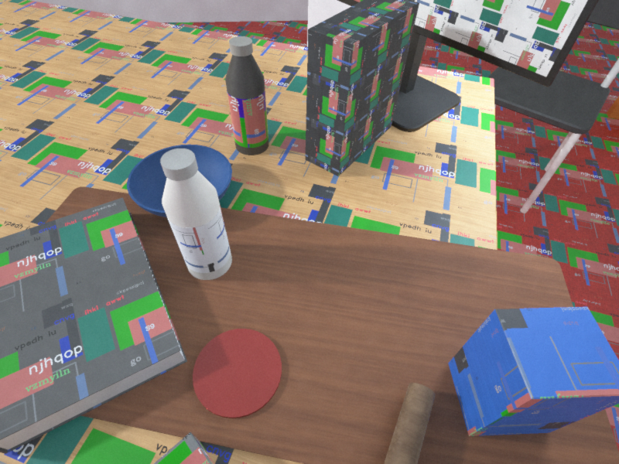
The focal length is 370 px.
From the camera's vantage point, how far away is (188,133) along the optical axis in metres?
0.620

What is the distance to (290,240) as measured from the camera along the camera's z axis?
475mm

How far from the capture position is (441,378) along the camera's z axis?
0.368 metres

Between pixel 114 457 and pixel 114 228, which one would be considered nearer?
pixel 114 457

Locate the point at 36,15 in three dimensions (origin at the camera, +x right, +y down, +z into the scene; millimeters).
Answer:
(-677, -539, 914)

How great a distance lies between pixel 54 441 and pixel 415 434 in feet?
1.039

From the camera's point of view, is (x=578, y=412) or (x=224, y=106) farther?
(x=224, y=106)

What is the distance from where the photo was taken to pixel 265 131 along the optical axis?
0.570m

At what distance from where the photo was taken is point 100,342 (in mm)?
353

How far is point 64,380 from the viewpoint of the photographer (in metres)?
0.330

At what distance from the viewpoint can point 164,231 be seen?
48.0cm

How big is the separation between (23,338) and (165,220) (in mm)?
200

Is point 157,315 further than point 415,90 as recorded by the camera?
No

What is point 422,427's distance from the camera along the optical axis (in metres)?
0.318

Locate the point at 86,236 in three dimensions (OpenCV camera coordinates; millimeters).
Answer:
(-264, 5, 435)

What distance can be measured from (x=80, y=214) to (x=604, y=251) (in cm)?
190.4

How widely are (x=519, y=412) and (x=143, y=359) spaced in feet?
1.046
